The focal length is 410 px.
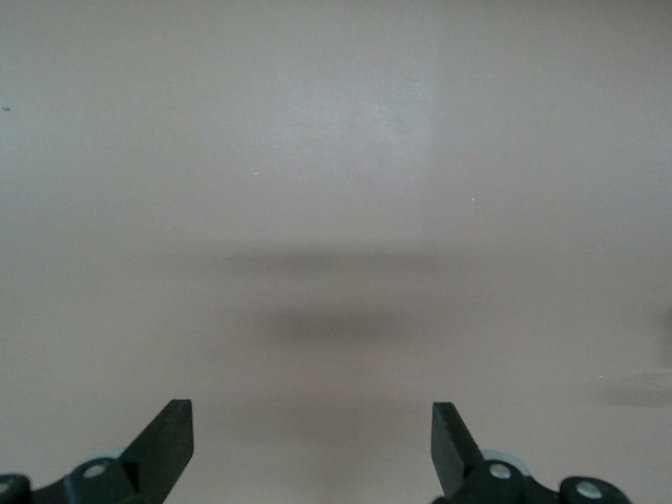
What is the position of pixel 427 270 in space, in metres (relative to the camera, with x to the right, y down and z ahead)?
(0.115, 0.018, 0.528)

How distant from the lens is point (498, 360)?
553mm

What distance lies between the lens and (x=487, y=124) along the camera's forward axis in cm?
49.0

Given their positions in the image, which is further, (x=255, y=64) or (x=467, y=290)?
(x=467, y=290)

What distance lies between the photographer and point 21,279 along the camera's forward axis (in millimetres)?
535

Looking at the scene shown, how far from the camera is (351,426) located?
57.6 centimetres

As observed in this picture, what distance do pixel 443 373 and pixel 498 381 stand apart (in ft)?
0.254

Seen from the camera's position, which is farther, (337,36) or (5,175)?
(5,175)

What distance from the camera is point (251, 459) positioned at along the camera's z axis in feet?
1.932

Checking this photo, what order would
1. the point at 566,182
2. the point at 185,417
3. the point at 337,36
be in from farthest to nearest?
1. the point at 566,182
2. the point at 337,36
3. the point at 185,417

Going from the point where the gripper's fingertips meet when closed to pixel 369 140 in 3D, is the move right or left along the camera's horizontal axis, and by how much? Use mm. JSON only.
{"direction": "right", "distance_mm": 47}

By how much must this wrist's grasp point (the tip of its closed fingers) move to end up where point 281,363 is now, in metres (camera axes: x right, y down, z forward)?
(-0.068, 0.085, 0.393)

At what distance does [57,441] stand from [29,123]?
1.447 ft

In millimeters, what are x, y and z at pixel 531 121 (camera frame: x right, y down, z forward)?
(233, -164, 489)

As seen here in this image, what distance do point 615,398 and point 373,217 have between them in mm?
426

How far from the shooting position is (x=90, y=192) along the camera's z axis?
1.676 feet

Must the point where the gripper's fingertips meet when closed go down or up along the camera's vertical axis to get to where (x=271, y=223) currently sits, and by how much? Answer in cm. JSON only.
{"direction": "up", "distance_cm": 10.5}

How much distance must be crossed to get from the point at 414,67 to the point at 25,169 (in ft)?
1.625

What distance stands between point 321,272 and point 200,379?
230 millimetres

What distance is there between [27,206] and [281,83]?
1.182 ft

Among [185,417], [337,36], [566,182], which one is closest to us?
[185,417]

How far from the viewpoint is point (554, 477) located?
59.0 cm

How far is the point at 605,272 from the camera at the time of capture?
0.526 metres

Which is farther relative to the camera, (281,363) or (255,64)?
(281,363)

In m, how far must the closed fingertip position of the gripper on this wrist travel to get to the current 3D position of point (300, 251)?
0.369

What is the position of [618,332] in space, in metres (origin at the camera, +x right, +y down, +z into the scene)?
(0.377, 0.102, 0.543)

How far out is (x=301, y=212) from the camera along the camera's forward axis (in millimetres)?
514
